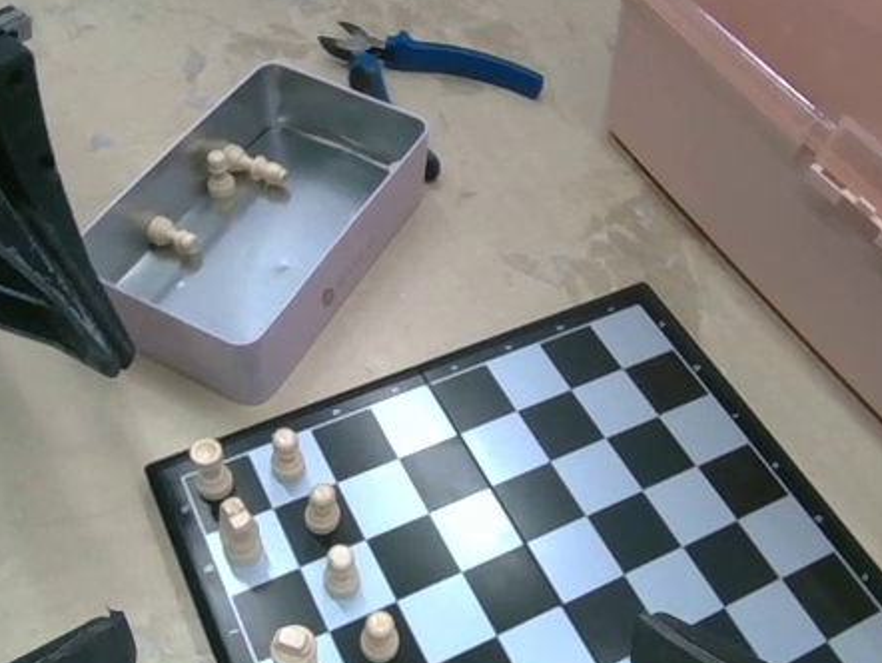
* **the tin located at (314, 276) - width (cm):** 13.1
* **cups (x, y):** not found
